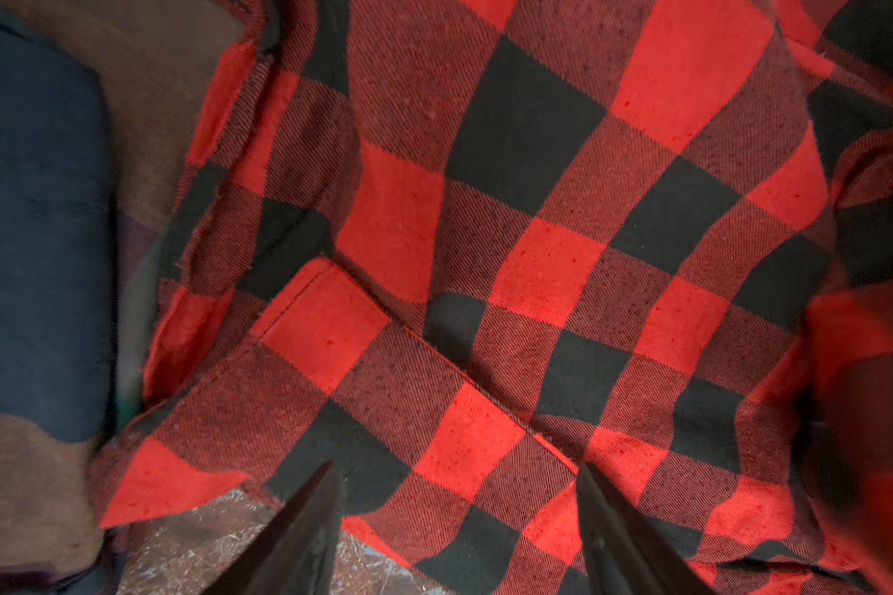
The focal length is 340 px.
end effector line-up move for the plaid shirt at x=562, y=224 (mm) = right 40, up 50
the plaid shirt ahead of fingertips along the gripper's pointing direction (mm) = 64
